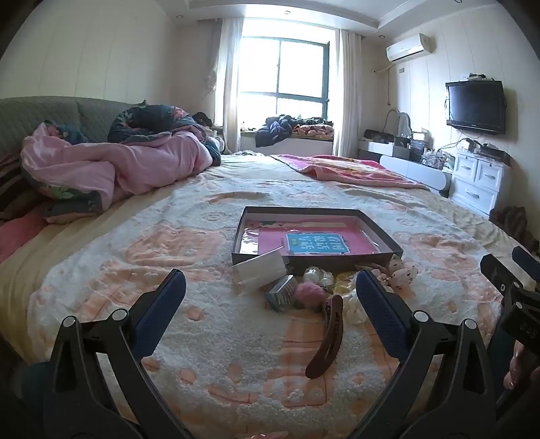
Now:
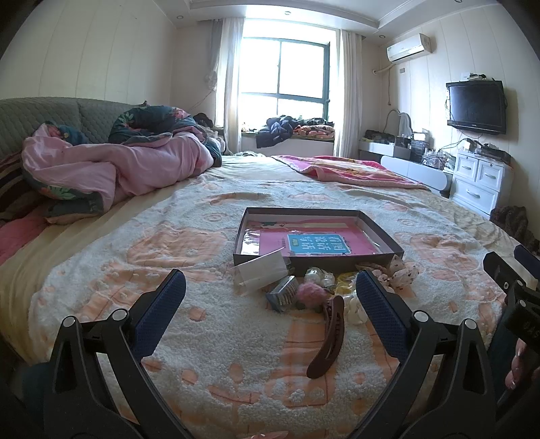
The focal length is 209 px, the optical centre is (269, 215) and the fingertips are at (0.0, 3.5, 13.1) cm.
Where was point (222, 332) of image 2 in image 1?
[221, 332]
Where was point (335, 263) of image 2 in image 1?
[334, 262]
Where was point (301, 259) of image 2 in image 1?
[300, 258]
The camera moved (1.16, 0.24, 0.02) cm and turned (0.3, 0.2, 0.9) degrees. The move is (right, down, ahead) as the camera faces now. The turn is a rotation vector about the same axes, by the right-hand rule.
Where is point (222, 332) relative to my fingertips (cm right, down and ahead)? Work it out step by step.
Same point in image 1: (221, 332)
Lens distortion: too large to triangulate
Estimated depth ≈ 20.4 cm
Right of the camera ≈ -5.2 cm
Down from the camera ≈ 13.2 cm
From the fingertips = (right, down, depth) − fingertips = (-5.2, 13.2, 20.4) − (0.0, 3.5, 13.1) = (-5.2, 9.7, 7.3) cm
Is that point where the fingertips would close? no
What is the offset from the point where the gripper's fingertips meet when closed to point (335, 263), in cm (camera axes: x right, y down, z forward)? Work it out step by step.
Same point in image 1: (334, 262)
Lens distortion: small
Corrected for the turn = (334, 262) rotated by (-0.3, -0.2, -0.9) degrees = (334, 262)
Parallax in x = 334 − 335 = -1 px, too small to triangulate
Estimated depth ≈ 30.8 cm
Right of the camera ≈ 10.4 cm
Down from the camera ≈ 7.6 cm
From the fingertips = (right, down, depth) − fingertips = (10.4, 7.6, 30.8) − (0.0, 3.5, 13.1) = (10.4, 4.1, 17.7) cm
Is that point where the fingertips would close? no
